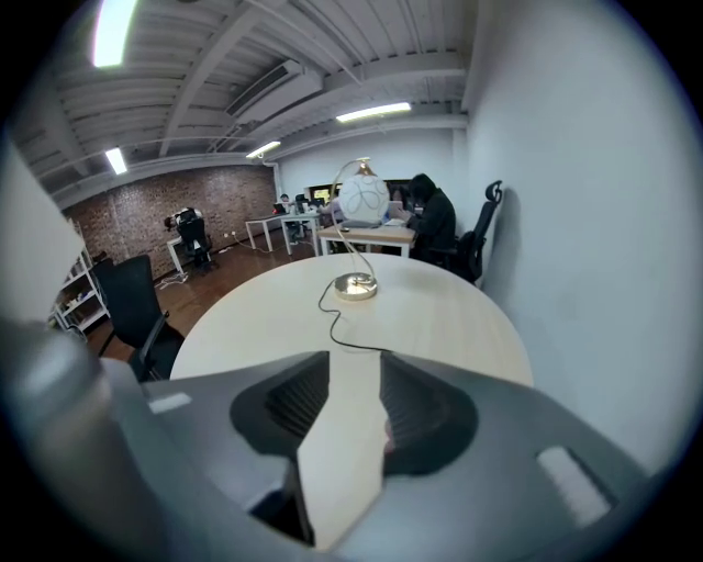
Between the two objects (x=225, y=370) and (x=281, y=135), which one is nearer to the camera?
(x=225, y=370)

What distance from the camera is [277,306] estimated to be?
0.502 metres

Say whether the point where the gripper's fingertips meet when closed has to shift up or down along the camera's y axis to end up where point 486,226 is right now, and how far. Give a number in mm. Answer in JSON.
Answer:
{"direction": "up", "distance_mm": 421}

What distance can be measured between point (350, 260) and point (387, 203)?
42.7 cm

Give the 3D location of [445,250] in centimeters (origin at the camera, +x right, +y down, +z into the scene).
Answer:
(70.5, -20.4, 117.8)

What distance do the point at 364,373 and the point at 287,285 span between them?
0.450 m

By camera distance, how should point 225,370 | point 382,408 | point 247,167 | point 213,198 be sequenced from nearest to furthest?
point 382,408
point 225,370
point 213,198
point 247,167

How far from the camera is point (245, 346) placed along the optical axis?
14.10 inches

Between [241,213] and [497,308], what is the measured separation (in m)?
5.842

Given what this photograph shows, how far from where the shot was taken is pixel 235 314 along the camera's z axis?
0.468 m

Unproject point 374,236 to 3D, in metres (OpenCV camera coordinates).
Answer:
(0.147, -0.294, 1.175)

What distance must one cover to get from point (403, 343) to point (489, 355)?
0.203 m

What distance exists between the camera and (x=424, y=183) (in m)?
1.225

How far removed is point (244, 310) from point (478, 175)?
107.51 inches

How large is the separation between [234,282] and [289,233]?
6.634 ft

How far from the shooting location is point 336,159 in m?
3.793

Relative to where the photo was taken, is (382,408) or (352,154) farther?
(352,154)

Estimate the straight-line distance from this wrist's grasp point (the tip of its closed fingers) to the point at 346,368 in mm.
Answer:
244

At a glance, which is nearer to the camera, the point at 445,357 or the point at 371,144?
the point at 445,357

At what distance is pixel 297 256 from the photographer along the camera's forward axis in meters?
3.095

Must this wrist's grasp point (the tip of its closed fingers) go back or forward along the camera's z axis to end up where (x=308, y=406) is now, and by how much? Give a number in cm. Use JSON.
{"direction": "back", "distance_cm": 3.5}

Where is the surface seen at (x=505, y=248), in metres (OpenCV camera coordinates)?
(1.141, -0.215, 0.983)

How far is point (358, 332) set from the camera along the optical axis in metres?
0.401

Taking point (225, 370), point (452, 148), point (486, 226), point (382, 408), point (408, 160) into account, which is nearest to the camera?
point (382, 408)

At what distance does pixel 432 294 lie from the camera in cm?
51.8

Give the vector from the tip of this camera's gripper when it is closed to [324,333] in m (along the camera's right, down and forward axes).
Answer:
(-0.066, 0.087, 0.294)

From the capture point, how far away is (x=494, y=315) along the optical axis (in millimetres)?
398
